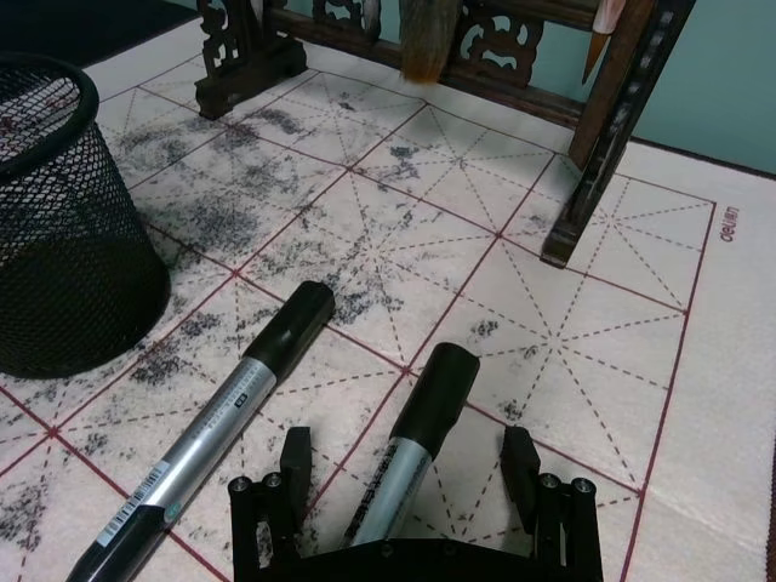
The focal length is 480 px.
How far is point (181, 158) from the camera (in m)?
0.30
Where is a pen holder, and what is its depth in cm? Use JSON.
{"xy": [67, 241], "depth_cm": 16.6}
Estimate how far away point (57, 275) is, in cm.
16.9
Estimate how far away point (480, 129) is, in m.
0.33
